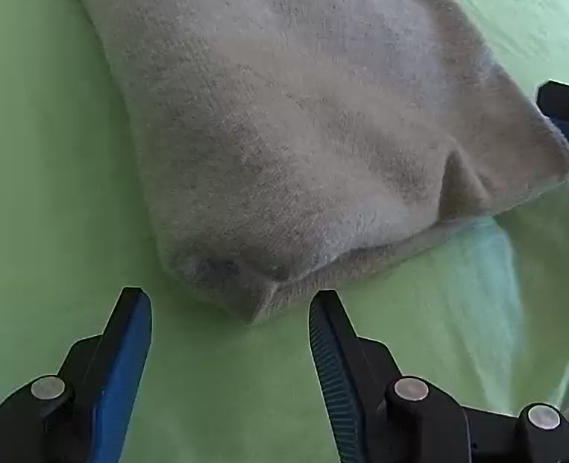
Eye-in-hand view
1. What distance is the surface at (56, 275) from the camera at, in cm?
15.1
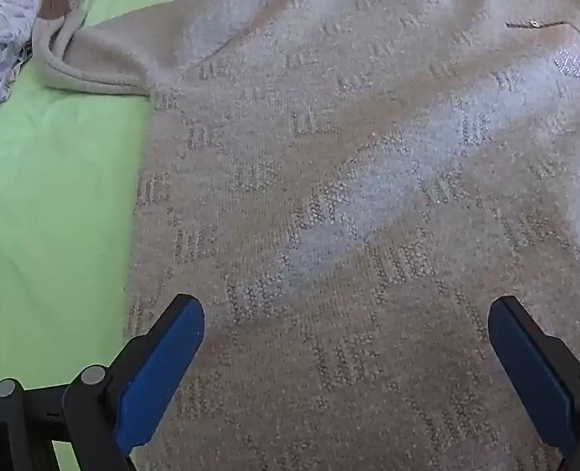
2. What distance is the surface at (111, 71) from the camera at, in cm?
29.0
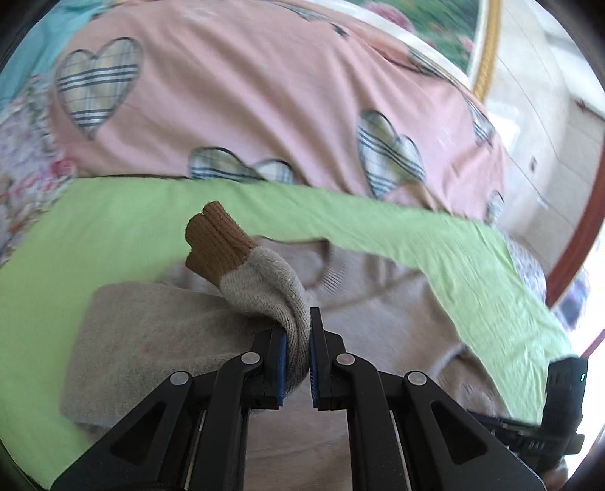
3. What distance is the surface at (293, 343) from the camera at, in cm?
8.7
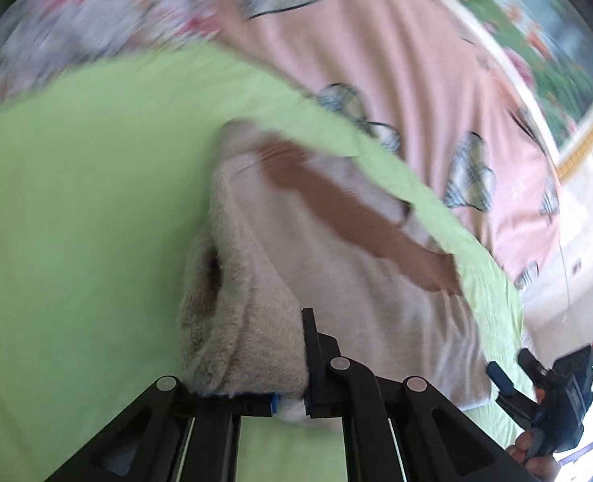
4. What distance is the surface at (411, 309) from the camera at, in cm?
23.7
